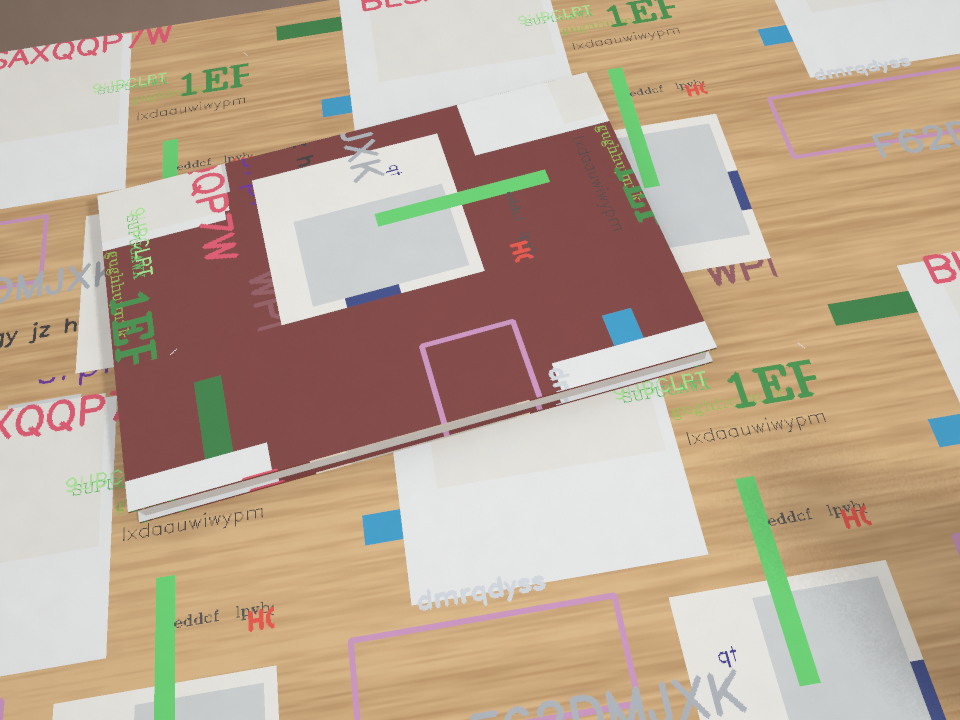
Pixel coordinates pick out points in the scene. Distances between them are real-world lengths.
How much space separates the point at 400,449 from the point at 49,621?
0.108m

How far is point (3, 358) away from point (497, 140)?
0.178 metres

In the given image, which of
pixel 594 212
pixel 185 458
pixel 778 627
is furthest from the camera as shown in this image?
pixel 594 212

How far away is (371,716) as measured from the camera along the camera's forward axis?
0.812 ft

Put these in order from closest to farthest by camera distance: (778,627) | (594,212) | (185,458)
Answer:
(778,627) < (185,458) < (594,212)

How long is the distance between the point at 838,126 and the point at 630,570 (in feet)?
0.586

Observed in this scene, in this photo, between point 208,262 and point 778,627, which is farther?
point 208,262

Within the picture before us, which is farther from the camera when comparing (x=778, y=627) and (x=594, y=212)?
(x=594, y=212)

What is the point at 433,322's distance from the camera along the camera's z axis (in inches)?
11.60

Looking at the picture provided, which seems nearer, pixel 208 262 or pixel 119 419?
pixel 119 419

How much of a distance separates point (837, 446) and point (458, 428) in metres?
0.110

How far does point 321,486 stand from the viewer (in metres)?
0.280

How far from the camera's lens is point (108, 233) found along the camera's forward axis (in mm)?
321

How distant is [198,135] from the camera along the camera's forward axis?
353 millimetres

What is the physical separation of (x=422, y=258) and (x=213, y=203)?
76mm

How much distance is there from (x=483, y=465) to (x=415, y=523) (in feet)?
0.085

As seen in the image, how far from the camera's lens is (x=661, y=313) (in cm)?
29.1

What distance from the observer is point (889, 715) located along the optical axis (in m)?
0.240

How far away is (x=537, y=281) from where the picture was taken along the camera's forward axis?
300 mm

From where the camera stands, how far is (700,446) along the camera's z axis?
0.915ft

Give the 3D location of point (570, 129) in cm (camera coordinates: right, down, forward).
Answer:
(3.1, -7.9, 33.0)

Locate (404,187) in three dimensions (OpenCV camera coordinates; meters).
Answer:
(-0.025, -0.058, 0.322)

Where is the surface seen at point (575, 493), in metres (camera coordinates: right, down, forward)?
(0.027, 0.038, 0.274)
